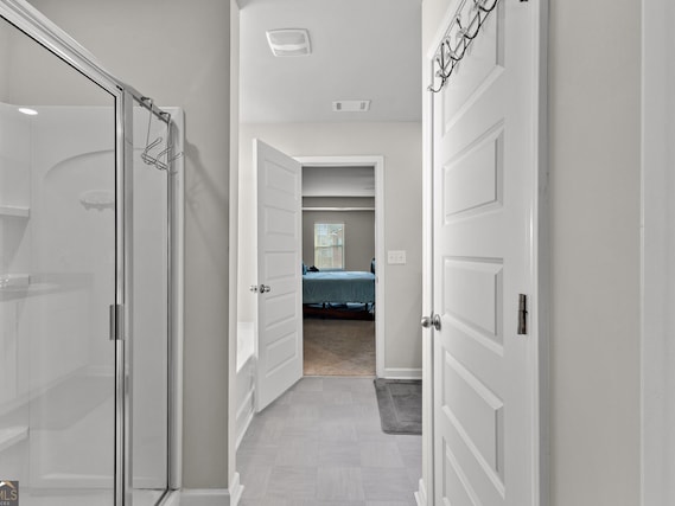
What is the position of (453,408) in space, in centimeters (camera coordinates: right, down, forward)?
(41, 55, 157)

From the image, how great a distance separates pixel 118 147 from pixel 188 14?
0.92 metres

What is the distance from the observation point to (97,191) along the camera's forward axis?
142cm

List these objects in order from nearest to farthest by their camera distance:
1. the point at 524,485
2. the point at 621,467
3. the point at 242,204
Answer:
the point at 621,467 < the point at 524,485 < the point at 242,204

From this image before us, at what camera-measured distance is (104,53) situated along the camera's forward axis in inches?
81.0

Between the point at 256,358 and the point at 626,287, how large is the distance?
2.86m

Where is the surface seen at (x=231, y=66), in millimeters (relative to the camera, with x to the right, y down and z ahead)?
(-506, -890, 2085)

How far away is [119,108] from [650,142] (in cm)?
162

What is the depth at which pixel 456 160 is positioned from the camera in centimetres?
154

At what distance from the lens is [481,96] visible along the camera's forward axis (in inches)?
48.9

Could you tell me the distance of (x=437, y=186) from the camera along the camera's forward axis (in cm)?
184

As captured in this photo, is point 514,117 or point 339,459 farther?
point 339,459

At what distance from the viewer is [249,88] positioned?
131 inches

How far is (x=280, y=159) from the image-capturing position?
3.67 metres

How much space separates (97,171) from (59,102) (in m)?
0.25

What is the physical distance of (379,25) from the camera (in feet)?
8.07

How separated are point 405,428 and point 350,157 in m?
2.42

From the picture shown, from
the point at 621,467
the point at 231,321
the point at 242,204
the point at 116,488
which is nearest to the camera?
the point at 621,467

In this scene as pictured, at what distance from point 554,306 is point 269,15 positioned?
2.16m

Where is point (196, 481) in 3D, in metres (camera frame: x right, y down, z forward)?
(-0.66, 1.08, 2.04)

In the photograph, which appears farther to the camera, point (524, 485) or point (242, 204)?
point (242, 204)

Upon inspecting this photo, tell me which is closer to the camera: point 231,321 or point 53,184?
point 53,184

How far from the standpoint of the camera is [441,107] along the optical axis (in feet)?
5.73
